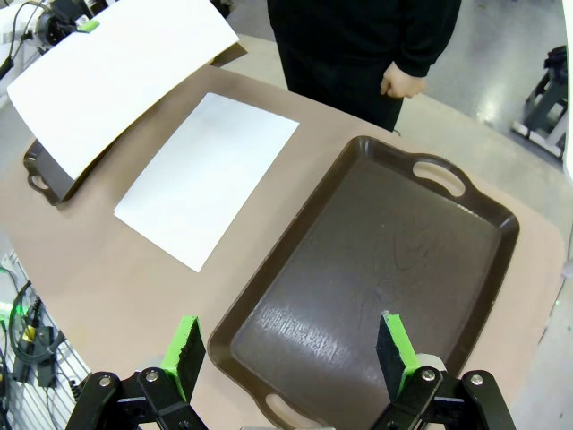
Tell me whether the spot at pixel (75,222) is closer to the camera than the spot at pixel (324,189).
no
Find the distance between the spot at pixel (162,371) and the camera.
It's about 92 millimeters away.
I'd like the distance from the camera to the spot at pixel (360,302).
I'd estimate 397 millimeters.
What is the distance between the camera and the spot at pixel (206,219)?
Its depth is about 485 millimeters.
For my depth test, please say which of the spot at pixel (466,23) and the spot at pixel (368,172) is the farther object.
The spot at pixel (466,23) is deeper.
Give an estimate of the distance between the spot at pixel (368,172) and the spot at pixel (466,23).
I'd say 2453 millimeters.
